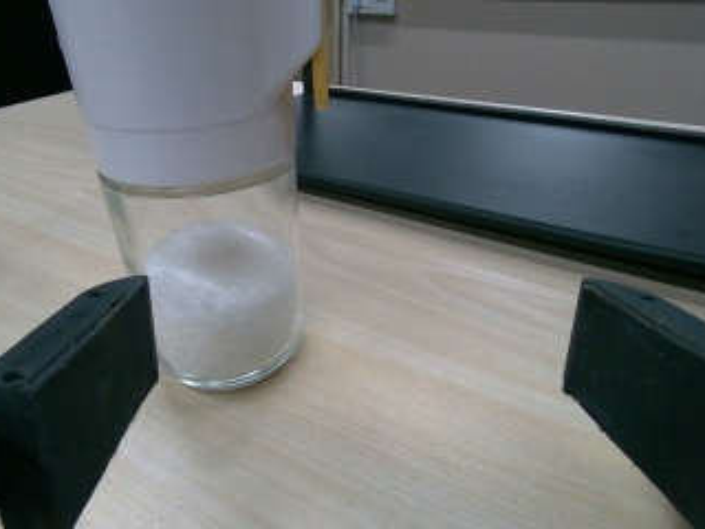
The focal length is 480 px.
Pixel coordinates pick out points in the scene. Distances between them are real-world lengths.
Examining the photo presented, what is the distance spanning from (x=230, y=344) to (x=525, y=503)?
0.325 feet

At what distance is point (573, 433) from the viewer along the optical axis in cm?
16.0

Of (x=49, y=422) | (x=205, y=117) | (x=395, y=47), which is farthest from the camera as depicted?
(x=395, y=47)

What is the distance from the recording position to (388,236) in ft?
0.874

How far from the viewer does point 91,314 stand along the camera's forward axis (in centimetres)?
7.4

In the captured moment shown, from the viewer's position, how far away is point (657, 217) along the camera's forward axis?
269 mm

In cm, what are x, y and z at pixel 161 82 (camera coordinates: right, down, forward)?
(-4.4, -4.2, 10.7)

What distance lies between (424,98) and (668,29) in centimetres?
127.5

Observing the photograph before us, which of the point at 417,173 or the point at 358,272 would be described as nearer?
the point at 358,272

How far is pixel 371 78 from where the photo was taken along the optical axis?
176.4 cm

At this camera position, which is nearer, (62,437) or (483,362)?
(62,437)

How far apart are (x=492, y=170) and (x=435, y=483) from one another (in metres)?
0.230

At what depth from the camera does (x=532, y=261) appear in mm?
249

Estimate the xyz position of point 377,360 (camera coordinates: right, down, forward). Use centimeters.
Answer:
(0.9, 3.7, 18.5)

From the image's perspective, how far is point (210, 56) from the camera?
4.23 inches

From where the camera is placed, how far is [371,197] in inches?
11.37

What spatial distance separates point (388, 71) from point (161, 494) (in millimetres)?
1769

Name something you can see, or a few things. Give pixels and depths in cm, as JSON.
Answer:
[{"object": "black two-tier metal rack", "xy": [554, 188], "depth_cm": 30.0}]
